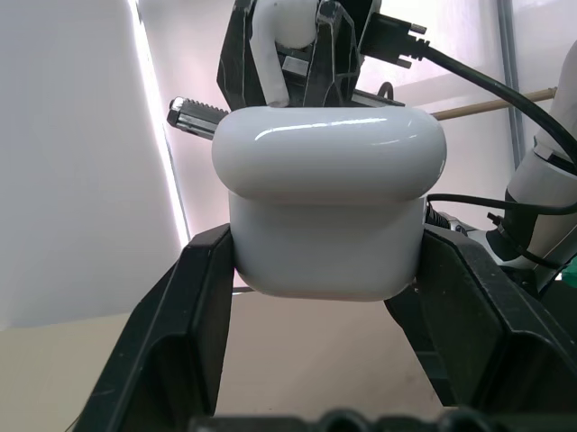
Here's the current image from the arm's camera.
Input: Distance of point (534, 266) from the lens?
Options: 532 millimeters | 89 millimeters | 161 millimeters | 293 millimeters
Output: 293 millimeters
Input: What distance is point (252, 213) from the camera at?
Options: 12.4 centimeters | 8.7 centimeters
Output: 8.7 centimeters
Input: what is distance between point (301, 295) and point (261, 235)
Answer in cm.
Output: 2.0 centimeters
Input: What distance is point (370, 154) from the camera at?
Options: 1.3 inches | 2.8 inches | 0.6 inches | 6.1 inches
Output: 2.8 inches
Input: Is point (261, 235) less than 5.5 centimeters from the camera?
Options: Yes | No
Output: No
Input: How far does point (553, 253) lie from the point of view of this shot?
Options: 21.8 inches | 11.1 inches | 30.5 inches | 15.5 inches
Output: 11.1 inches
